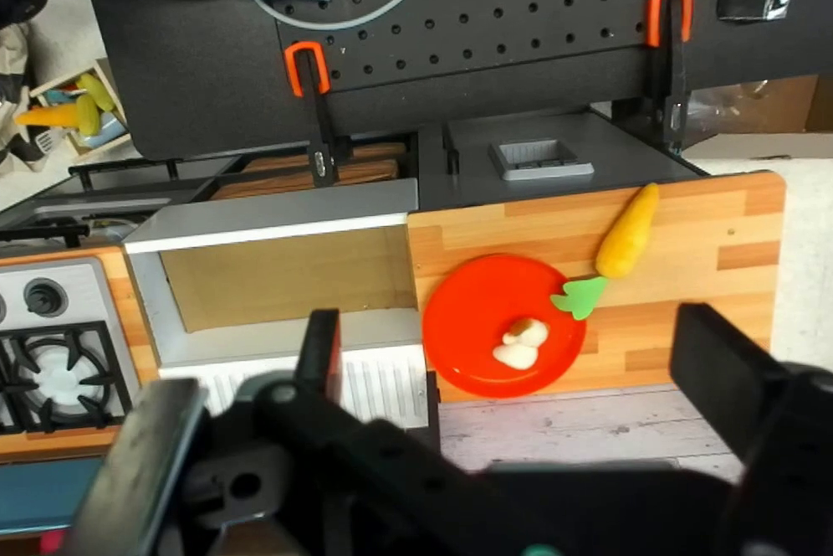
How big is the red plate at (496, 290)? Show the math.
Actual size: about 15.8 cm
Edges: (427, 359), (552, 304)
Apparent size = sqrt((552 - 427)^2 + (359 - 304)^2) = 137 px
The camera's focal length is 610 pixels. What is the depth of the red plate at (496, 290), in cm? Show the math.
Distance from the camera = focal length * actual size / apparent size = 610 * 15.8 / 137 = 70.4 cm
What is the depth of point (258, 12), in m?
0.476
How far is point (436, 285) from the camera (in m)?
0.699
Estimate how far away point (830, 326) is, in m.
1.289
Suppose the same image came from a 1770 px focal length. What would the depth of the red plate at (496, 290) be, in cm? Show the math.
Distance from the camera = focal length * actual size / apparent size = 1770 * 15.8 / 137 = 204.1 cm
